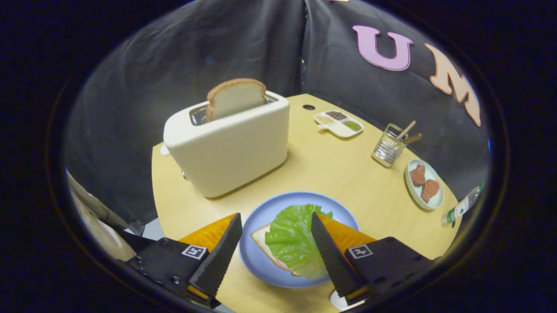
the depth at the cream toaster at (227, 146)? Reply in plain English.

Close to 198 millimeters.

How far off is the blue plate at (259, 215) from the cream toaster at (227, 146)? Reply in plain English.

Somewhere around 139 millimeters.

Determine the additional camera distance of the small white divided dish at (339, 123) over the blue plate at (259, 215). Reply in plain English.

Just about 232 millimeters.

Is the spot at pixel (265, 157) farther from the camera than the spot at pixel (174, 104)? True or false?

False

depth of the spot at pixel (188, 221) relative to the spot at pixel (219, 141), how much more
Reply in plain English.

38 millimeters, approximately.

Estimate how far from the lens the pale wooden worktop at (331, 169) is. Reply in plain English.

335 millimeters from the camera.

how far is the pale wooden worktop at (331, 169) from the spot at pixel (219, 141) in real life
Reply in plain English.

About 264 millimeters apart.

